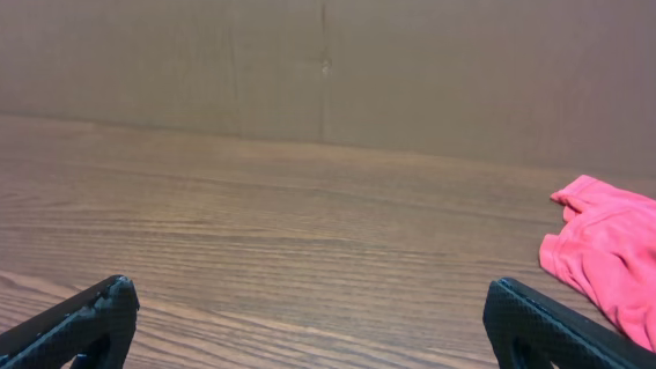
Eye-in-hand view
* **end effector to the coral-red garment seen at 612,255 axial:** 0.227 meters
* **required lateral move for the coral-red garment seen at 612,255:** right
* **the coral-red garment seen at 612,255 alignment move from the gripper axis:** 0.299 meters right / 0.169 meters down
